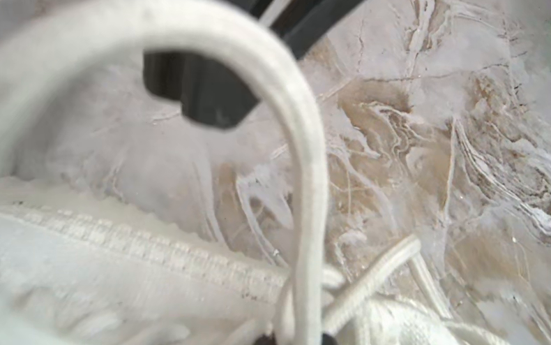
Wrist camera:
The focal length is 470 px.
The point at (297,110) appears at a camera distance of 0.07 meters.
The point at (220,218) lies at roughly 0.19 meters from the camera.
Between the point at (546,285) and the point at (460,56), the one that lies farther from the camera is the point at (460,56).
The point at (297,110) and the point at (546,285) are 0.22 meters apart.
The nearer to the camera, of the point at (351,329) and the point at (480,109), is the point at (351,329).
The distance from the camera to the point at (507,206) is 0.25 meters.
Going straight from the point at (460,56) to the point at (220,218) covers 0.18 meters.
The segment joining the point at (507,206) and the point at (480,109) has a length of 0.05 meters.
